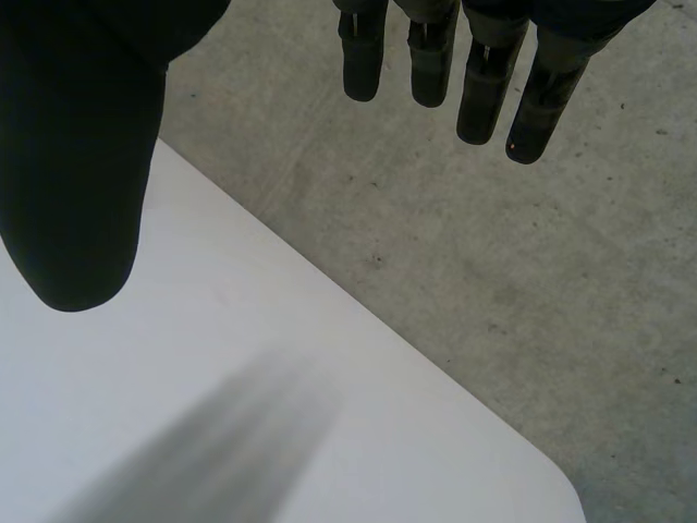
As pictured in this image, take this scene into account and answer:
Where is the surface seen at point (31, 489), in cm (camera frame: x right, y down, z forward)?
(-17.0, 12.6, 23.1)

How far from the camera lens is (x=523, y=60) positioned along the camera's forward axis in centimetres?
57.5

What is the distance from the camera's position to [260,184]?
28.55 inches

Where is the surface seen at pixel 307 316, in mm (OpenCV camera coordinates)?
(-48, 76, 563)

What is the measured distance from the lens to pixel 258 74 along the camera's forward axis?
691mm

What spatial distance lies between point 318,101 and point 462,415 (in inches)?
20.48

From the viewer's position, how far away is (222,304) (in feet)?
1.528

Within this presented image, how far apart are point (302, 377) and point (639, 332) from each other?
0.478m

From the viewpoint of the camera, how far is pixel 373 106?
0.647 meters

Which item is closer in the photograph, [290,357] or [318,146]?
[290,357]

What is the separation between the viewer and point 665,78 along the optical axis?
1.748ft

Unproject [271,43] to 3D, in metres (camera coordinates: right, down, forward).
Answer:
(-0.115, -0.340, 0.676)

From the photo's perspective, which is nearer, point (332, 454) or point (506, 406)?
point (332, 454)

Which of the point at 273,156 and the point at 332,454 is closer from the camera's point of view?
the point at 332,454

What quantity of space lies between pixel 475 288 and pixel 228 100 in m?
0.504

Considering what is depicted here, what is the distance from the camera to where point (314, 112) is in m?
0.676

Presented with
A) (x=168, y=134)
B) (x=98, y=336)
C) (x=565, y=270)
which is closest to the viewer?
(x=98, y=336)

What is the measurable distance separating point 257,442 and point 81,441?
4.99 inches

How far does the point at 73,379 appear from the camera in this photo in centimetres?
29.2

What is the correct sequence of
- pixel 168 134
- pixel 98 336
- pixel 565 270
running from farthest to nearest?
pixel 168 134
pixel 565 270
pixel 98 336

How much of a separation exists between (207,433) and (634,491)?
0.654m

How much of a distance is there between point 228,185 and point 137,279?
358 mm

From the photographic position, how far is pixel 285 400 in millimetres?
403
